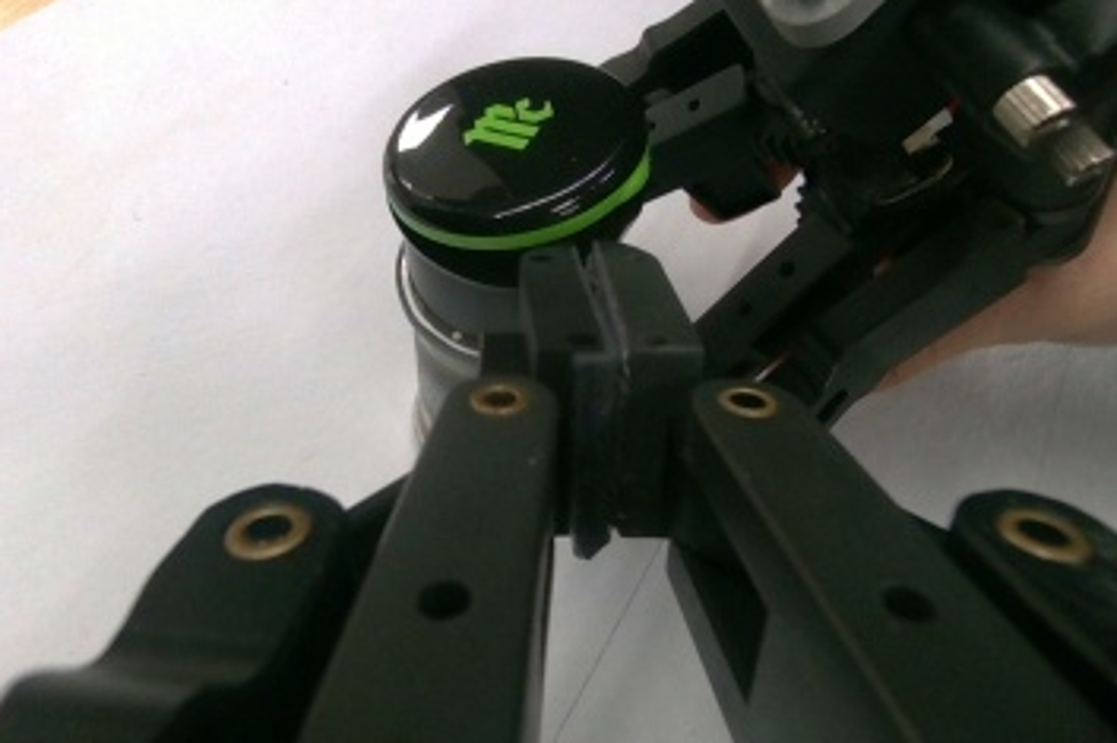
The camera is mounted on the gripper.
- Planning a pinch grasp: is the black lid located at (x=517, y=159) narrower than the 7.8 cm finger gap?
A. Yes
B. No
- A
